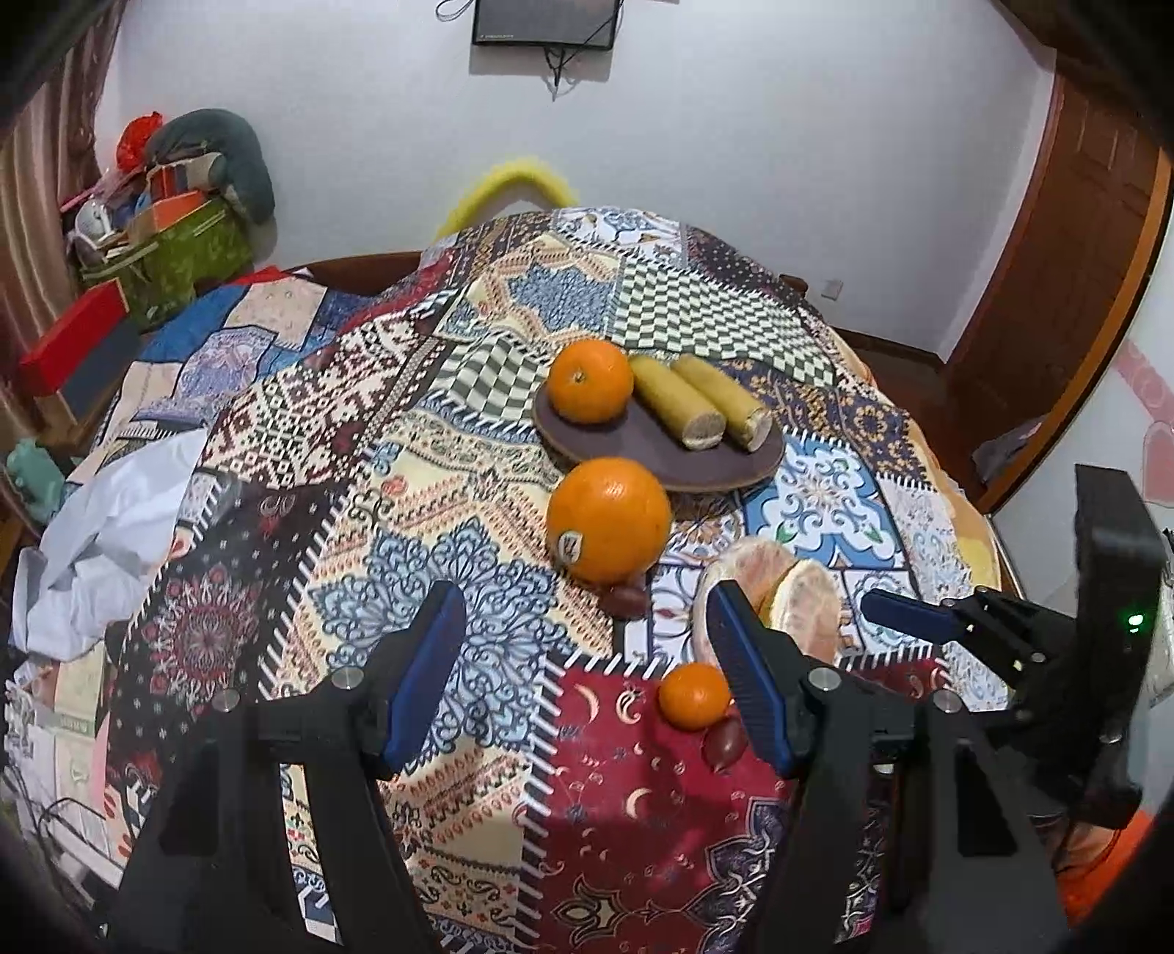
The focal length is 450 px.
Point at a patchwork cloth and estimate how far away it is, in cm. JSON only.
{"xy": [401, 428], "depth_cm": 27.6}
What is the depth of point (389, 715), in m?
0.07
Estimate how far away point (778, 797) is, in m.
0.16
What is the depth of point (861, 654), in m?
0.22
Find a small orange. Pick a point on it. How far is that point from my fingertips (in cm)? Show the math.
Where the fingertips would meet: at (587, 590), depth ≈ 13.1 cm
Small orange: at (588, 382), depth ≈ 31.0 cm
Forward = object depth - fingertip depth = 31.0 - 13.1 = 17.9 cm
Right of the fingertips ≈ 0.1 cm
Down from the fingertips ≈ -9.8 cm
Distance = √(forward² + right² + down²) = √(17.9² + 0.1² + (-9.8)²) = 20.4 cm
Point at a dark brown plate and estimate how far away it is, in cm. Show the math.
Position in the image: (723, 468)
Edges: (534, 422), (776, 467)
Size in the image = √((776 - 534)² + (467 - 422)²) = 246 px
True size ≈ 17.2 cm
Distance from the camera = focal length · true size / size in the image = 450 · 17.2 / 246 = 31.5 cm
